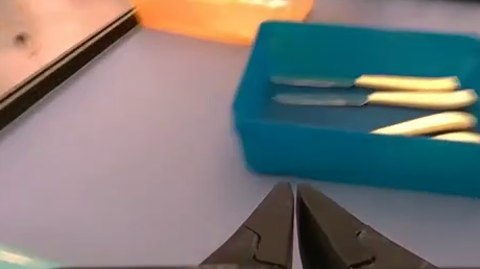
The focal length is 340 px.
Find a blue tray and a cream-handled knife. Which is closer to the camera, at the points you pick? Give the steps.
Blue tray: at (306, 141), depth ~ 26.6 cm
Cream-handled knife: at (420, 99), depth ~ 36.6 cm
Depths: 26.6 < 36.6
Closer to the camera: blue tray
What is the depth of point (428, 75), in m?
0.388
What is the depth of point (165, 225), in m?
0.268
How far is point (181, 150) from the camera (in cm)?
32.8
